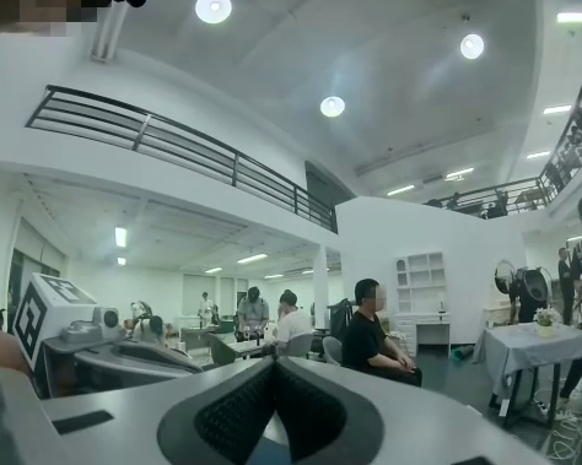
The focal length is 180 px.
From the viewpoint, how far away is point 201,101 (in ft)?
11.493

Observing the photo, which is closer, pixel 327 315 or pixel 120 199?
pixel 120 199

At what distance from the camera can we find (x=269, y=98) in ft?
14.673

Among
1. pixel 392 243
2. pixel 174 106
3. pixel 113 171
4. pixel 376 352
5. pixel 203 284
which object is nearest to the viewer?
pixel 376 352

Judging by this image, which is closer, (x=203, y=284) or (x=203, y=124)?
(x=203, y=124)

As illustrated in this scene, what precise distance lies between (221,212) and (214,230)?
45.29 inches

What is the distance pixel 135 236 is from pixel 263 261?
12.888ft

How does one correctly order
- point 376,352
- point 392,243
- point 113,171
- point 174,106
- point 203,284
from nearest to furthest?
point 376,352
point 113,171
point 174,106
point 392,243
point 203,284

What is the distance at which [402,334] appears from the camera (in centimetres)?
309.4

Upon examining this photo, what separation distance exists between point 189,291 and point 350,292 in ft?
17.825

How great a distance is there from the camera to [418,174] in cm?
791.2

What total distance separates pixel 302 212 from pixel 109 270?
6.405 metres

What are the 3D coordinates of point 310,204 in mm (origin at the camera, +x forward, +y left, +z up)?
(5329, -540, 804)

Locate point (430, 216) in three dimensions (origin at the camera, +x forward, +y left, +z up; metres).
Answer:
(3.950, -3.269, 0.474)

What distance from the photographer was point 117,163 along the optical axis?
1891 millimetres

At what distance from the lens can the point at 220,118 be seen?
3754 millimetres

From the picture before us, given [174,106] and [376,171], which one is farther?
[376,171]

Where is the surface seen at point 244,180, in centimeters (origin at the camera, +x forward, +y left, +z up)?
(371.9, 91.7, 106.7)

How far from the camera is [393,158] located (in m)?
7.138

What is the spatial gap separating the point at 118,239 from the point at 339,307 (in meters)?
4.757

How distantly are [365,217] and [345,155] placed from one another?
10.284ft

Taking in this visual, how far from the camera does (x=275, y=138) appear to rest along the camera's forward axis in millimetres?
5067

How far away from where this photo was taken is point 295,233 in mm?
4014
